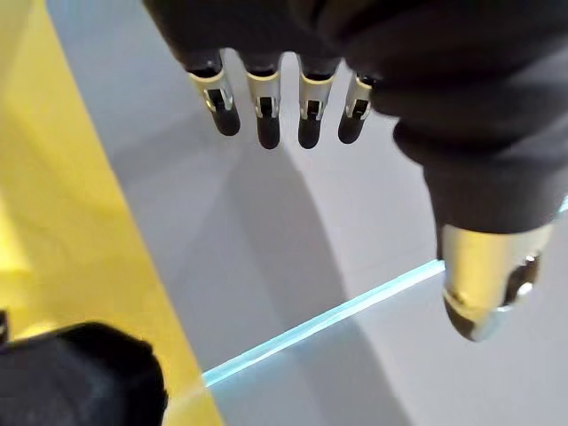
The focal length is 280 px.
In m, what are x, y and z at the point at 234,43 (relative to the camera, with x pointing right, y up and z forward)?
(-0.016, 0.054, 0.081)

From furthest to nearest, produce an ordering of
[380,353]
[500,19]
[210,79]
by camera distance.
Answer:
1. [380,353]
2. [210,79]
3. [500,19]

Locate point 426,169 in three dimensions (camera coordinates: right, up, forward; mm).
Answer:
(33, 14, 67)

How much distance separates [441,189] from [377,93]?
2.8 cm

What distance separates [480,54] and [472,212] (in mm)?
38

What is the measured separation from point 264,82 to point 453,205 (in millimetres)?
109

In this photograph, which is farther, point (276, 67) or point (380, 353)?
point (380, 353)

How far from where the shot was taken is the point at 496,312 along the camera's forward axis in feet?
0.313

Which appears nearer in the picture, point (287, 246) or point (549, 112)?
point (549, 112)

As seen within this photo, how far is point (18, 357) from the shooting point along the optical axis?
0.108 meters

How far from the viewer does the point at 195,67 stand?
0.106m

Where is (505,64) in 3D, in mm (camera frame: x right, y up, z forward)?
(35, 26, 45)

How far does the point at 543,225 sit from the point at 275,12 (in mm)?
86

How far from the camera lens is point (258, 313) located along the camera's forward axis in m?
0.575

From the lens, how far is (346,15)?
0.053 meters

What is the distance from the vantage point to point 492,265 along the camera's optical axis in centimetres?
8.2

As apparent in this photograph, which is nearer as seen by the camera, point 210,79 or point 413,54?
point 413,54

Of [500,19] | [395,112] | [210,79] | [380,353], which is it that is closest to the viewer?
[500,19]

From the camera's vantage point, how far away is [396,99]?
59 mm

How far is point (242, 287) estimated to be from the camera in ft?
1.900

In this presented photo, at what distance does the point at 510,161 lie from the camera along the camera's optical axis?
54 mm

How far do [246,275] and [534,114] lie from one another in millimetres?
561

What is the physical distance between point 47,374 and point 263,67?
141 millimetres
